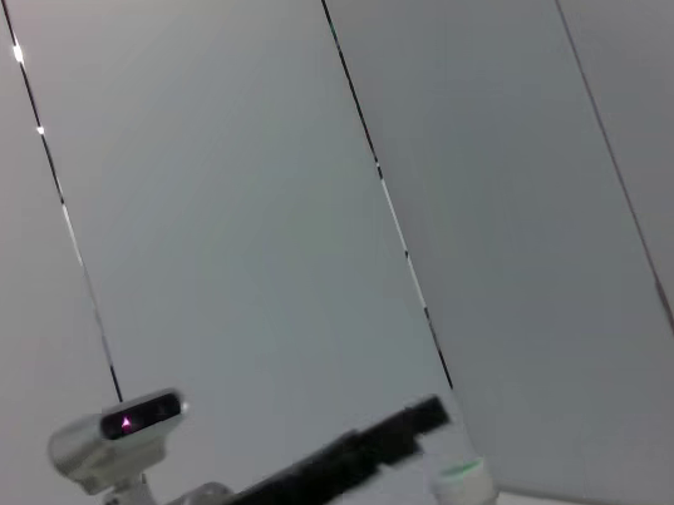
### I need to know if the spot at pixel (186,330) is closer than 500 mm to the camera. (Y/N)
N

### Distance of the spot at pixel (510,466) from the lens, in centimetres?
Somewhere near 94.6 cm.

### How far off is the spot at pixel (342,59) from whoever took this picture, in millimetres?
The depth is 1057 mm.

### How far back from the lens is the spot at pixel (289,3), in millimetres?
I'd estimate 1039 mm.

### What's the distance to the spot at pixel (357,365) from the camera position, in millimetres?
Looks like 991 mm.

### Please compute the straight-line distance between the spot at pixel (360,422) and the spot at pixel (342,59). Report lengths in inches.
~19.5 in

